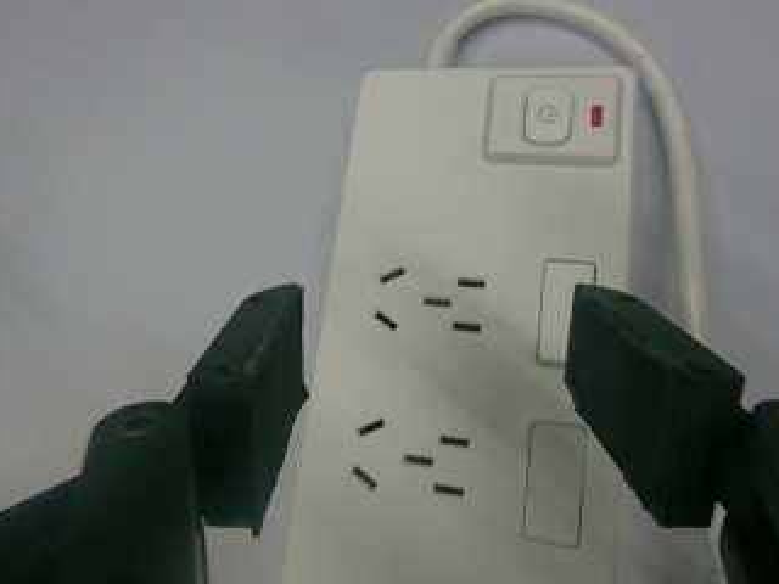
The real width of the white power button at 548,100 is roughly 1.3 cm.
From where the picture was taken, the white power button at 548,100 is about 15.5 cm away.
